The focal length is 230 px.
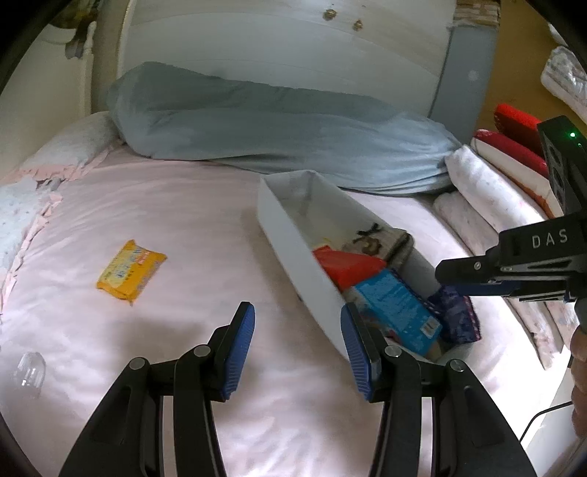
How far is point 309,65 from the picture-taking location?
0.879m

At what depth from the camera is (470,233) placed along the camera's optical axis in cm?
50.3

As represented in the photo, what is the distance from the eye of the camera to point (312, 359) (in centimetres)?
24.4

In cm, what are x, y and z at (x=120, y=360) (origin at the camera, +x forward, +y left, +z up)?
(17.9, 20.4, -12.5)

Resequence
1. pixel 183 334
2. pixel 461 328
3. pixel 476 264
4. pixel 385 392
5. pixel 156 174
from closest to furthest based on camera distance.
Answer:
pixel 385 392 → pixel 476 264 → pixel 461 328 → pixel 183 334 → pixel 156 174

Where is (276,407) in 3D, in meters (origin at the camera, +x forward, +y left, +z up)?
(0.194, 0.022, -0.160)

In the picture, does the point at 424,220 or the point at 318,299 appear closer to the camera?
the point at 318,299

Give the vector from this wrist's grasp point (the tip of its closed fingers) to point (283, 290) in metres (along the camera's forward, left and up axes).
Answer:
(0.181, 0.020, -0.019)

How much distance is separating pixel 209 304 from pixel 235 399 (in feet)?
0.409

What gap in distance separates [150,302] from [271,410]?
0.652 feet

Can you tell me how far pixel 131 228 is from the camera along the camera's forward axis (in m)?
0.330

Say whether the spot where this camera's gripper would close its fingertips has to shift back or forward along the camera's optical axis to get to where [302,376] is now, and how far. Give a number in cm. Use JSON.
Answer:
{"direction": "forward", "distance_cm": 9.5}

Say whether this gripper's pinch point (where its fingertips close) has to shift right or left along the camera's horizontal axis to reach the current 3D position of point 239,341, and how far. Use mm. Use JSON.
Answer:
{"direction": "left", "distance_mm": 24}

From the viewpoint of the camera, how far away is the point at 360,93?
1021 mm

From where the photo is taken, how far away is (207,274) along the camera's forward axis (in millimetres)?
302

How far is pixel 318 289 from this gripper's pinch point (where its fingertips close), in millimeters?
101

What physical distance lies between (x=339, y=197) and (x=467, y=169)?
444 millimetres

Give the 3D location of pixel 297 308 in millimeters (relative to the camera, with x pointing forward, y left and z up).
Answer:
(294, 0, -76)

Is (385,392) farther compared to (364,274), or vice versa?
(364,274)

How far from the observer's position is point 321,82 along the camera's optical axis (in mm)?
955

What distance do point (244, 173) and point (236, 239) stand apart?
0.260 meters

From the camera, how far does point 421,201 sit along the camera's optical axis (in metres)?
0.676

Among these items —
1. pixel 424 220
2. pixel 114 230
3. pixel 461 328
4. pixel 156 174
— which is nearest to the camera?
pixel 461 328

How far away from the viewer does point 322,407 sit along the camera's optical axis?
200mm

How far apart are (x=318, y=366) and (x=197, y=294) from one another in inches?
6.97

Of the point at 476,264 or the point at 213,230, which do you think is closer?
the point at 476,264

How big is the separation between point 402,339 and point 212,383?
17.9cm
